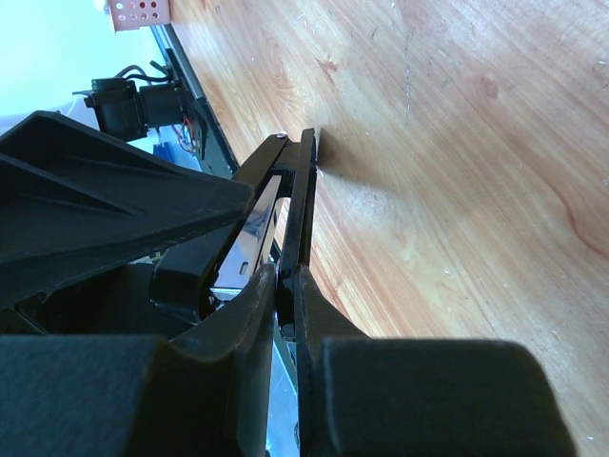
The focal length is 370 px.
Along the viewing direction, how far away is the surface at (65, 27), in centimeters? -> Around 70.3 cm
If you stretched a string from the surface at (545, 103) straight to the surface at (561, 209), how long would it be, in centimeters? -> Around 3.6 cm
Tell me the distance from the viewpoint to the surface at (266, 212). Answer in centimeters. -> Around 18.3 cm
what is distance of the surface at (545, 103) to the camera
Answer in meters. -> Around 0.119 m
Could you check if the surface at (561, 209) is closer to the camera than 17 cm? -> Yes
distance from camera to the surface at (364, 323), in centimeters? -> Around 26.4 cm
